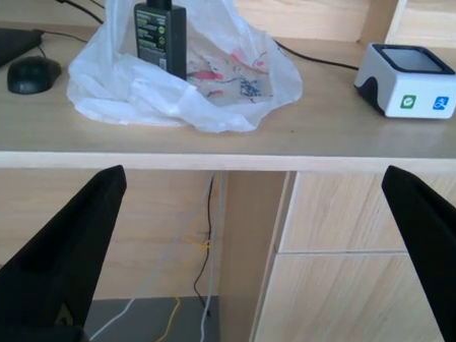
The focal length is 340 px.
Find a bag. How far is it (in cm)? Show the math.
Location: (245, 80)
Opposite edges: (70, 66), (294, 66)
Size in pixels = 294 - 70 = 224 px
Physical size ≈ 29.8 cm
Depth = focal length · physical size / size in pixels = 340 · 29.8 / 224 = 45.2 cm
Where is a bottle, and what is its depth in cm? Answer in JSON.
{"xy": [161, 16], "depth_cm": 40.7}
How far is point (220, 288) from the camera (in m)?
1.070
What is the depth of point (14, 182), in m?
0.907
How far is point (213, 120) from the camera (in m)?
0.321
